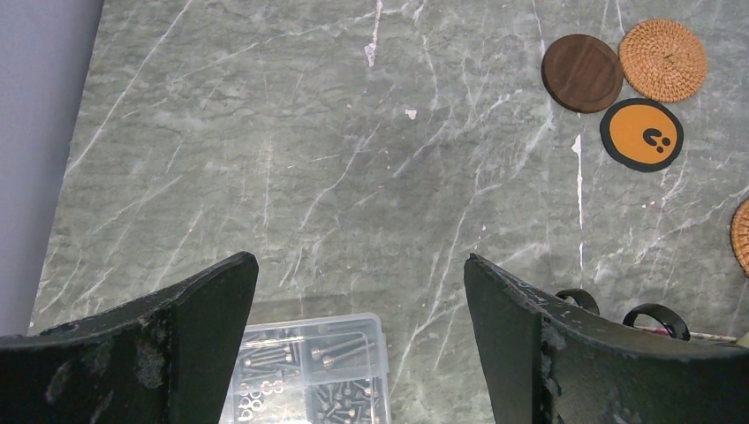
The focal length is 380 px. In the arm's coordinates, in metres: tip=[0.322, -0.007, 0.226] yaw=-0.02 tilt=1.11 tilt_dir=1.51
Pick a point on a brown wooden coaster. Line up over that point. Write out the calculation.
Brown wooden coaster: pixel (581, 66)
Spot straight below the gripper: (347, 281)
Offset right in the picture ≈ 0.244 m
Offset up in the picture ≈ 0.231 m
Picture right, in the arm's axes = (cos(yaw), sin(yaw)) = (cos(-0.02), sin(-0.02)) = (1.000, -0.020)
Picture up, in the arm's axes = (-sin(yaw), cos(yaw)) = (0.020, 1.000)
Move = offset right × picture right + offset up × picture up = 0.244 × (1.000, -0.020) + 0.231 × (0.020, 1.000) = (0.249, 0.226) m
Goal = tip + move = (0.322, -0.007) + (0.249, 0.226) = (0.571, 0.219) m
Distance to move = √(0.249² + 0.226²) = 0.336 m
Lined up before the move (within 0.02 m)? 0.336 ≥ 0.02, so no
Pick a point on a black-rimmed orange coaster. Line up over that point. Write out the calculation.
Black-rimmed orange coaster: pixel (640, 127)
Spot straight below the gripper: (347, 281)
Offset right in the picture ≈ 0.308 m
Offset up in the picture ≈ 0.166 m
Picture right, in the arm's axes = (cos(yaw), sin(yaw)) = (cos(-0.02), sin(-0.02)) = (1.000, -0.020)
Picture up, in the arm's axes = (-sin(yaw), cos(yaw)) = (0.020, 1.000)
Move = offset right × picture right + offset up × picture up = 0.308 × (1.000, -0.020) + 0.166 × (0.020, 1.000) = (0.311, 0.160) m
Goal = tip + move = (0.322, -0.007) + (0.311, 0.160) = (0.633, 0.153) m
Distance to move = √(0.311² + 0.160²) = 0.350 m
Lined up before the move (within 0.02 m)? 0.350 ≥ 0.02, so no
